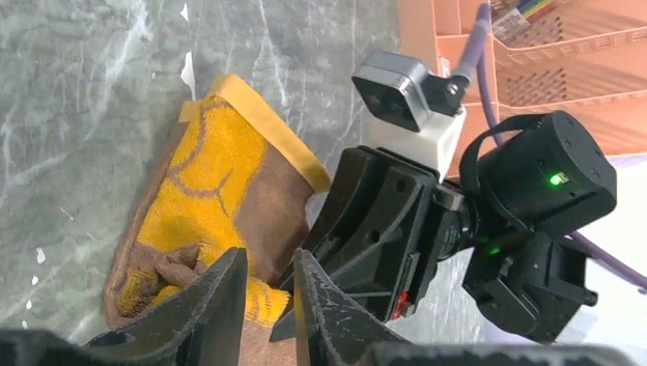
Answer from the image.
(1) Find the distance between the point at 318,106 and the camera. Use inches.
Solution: 15.4
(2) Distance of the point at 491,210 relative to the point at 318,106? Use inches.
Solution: 6.5
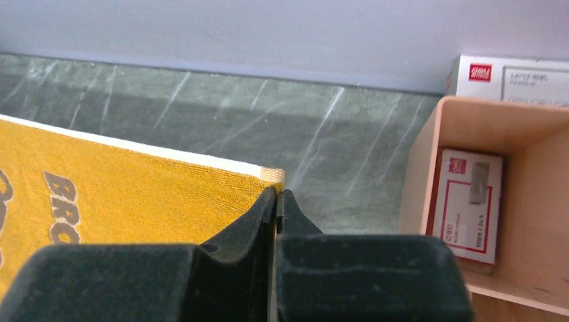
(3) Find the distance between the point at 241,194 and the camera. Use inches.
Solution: 6.4
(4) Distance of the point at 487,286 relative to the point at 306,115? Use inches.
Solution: 6.6
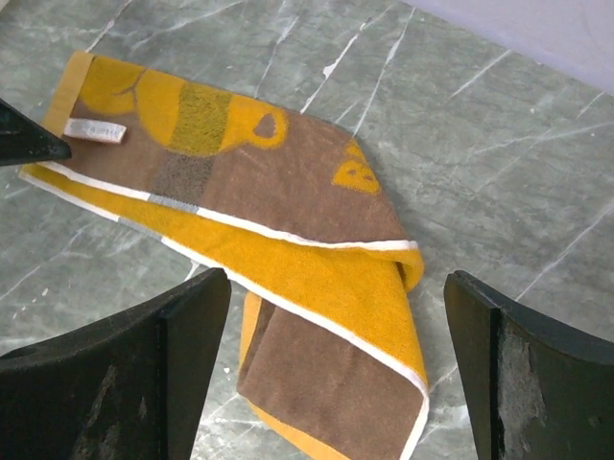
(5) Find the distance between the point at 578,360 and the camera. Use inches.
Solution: 2.4
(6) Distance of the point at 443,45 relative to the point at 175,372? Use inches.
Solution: 13.4
